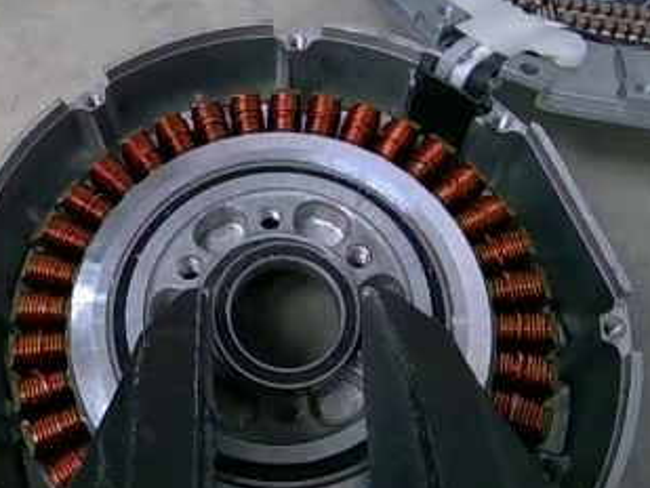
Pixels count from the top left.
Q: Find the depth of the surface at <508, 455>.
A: 2.8 in
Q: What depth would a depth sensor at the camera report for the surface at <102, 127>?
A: 4.5 in
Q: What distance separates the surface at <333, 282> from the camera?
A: 4.3 in
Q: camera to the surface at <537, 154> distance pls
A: 4.5 in
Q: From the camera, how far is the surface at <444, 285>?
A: 4.4 in
